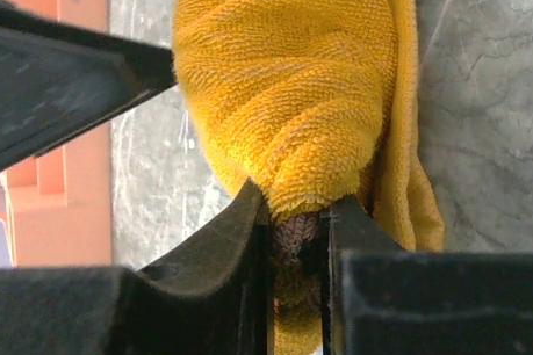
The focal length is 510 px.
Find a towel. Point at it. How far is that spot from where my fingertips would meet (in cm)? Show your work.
Where the fingertips would meet: at (307, 180), depth ≈ 14.9 cm
Towel: at (295, 41), depth ≈ 13.4 cm
Forward = object depth - fingertip depth = 13.4 - 14.9 = -1.5 cm
Right of the fingertips ≈ -0.3 cm
Down from the fingertips ≈ -3.9 cm
Distance = √(forward² + right² + down²) = √((-1.5)² + (-0.3)² + (-3.9)²) = 4.2 cm
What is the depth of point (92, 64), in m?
0.127
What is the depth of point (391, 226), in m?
0.141
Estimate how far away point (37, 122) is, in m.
0.126
